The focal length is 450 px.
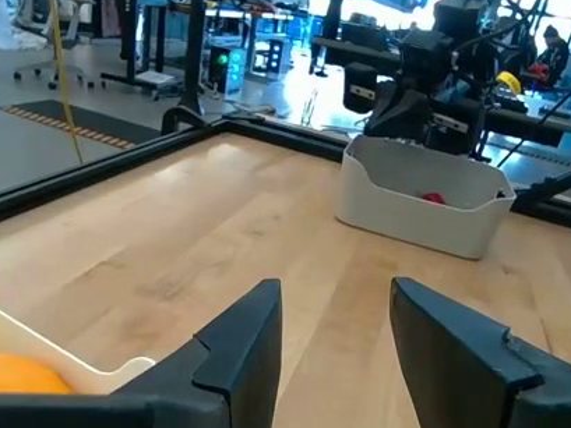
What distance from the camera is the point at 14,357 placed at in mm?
202

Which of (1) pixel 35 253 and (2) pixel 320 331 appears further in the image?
(1) pixel 35 253

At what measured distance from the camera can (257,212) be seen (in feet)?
1.704

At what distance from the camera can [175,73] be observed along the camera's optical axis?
4.759 meters

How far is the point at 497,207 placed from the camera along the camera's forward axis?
0.474 metres

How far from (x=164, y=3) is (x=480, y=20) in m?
4.187

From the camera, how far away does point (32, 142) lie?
291.1cm

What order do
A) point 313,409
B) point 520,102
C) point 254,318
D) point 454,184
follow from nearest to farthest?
point 254,318 < point 313,409 < point 454,184 < point 520,102

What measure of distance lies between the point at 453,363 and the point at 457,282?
0.409 metres

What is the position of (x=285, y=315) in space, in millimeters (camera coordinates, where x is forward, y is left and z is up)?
(357, 0, -81)

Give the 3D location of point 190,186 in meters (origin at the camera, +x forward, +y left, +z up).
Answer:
(0.557, 0.116, 0.034)

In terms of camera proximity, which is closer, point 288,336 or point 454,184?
point 288,336

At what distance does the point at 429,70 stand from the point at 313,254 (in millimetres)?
265

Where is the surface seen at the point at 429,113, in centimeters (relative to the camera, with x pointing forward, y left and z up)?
(53.4, -17.0, 11.8)

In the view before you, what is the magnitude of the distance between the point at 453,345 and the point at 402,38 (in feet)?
1.790

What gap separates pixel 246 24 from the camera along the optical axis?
4.818 metres

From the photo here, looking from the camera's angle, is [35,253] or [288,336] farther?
[35,253]

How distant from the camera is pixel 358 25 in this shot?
4.273 feet

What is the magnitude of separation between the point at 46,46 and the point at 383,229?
5639mm

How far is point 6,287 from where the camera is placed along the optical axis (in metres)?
0.329

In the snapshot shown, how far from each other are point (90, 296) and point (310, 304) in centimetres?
17.2

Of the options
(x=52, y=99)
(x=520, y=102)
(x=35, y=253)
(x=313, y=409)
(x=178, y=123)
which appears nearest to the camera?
(x=313, y=409)

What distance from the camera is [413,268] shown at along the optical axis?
46.3cm
